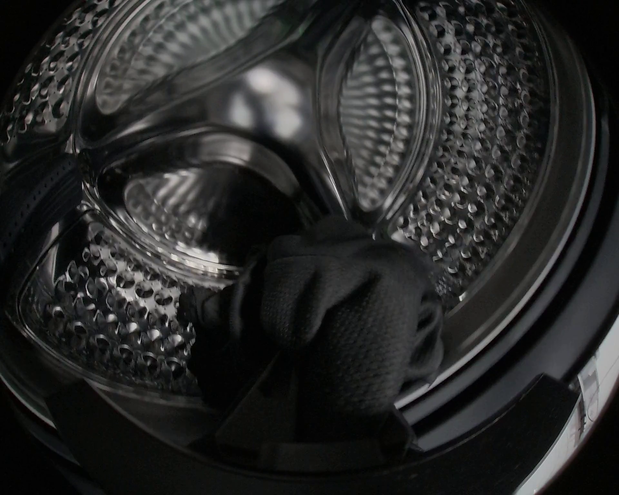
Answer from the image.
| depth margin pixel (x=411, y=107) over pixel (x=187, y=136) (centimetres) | 5.4 |
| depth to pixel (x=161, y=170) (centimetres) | 13.3 |
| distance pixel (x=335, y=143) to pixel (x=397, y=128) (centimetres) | 13.0 |
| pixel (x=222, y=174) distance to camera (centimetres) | 15.7 |
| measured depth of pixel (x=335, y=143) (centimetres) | 16.5 |
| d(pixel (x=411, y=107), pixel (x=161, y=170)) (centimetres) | 33.2 |
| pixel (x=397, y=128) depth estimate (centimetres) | 20.3 |
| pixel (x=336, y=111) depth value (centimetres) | 14.3 |
